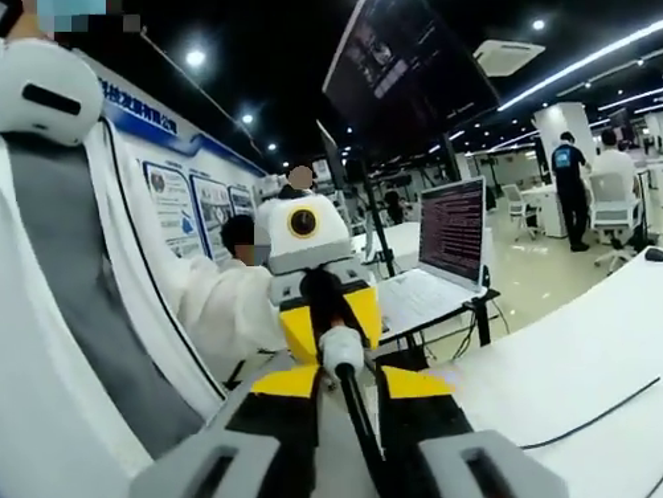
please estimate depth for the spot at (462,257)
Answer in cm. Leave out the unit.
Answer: 59.6
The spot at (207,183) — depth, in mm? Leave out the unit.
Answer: 2626
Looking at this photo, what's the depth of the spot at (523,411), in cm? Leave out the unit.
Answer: 32.8
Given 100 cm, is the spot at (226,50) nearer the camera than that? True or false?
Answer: false
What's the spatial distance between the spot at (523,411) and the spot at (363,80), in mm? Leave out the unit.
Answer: 813
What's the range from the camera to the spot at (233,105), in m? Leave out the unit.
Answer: 2.844
